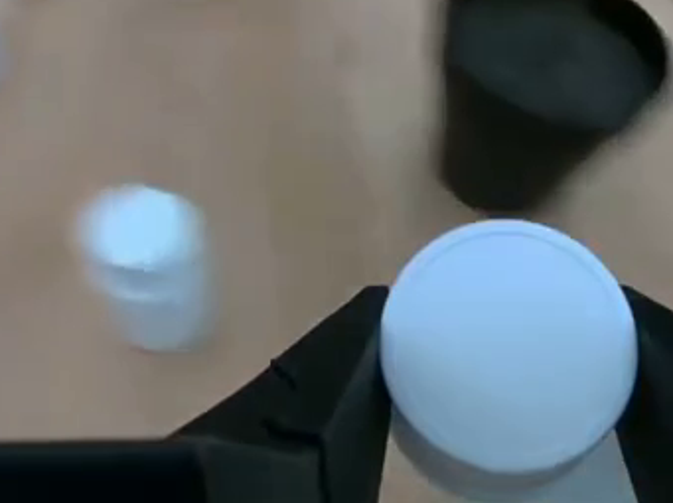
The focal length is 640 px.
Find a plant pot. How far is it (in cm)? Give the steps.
Position in the image: (553, 77)
Endpoints: (445, 87), (656, 94)
Apparent span = sqrt((656 - 445)^2 + (94 - 87)^2) = 211 px
Physical span ≈ 9.7 cm
Distance from the camera = focal length * physical span / apparent span = 640 * 9.7 / 211 = 29.4 cm
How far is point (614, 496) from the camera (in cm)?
27.4
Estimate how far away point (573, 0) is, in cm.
32.9
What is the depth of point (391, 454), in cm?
26.6
